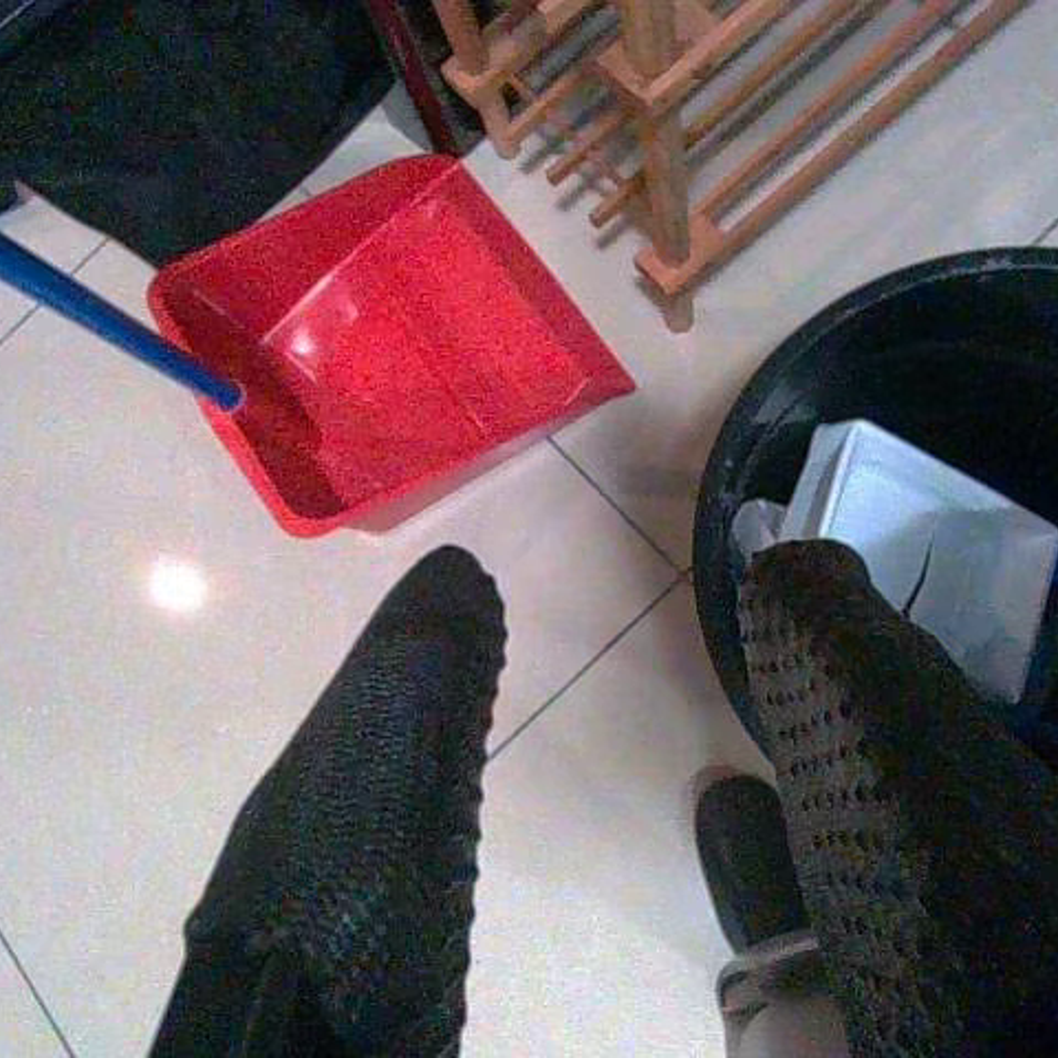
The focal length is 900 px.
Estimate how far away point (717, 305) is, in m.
0.68
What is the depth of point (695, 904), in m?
0.60
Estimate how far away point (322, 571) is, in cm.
68.9
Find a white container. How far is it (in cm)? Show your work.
Position in the image: (937, 554)
Endpoints: (801, 481), (1041, 621)
Size in the image = √((1041 − 801)² + (621 − 481)²) = 278 px
Real size ≈ 15.3 cm
Depth = focal length × real size / size in the image = 900 × 15.3 / 278 = 49.5 cm
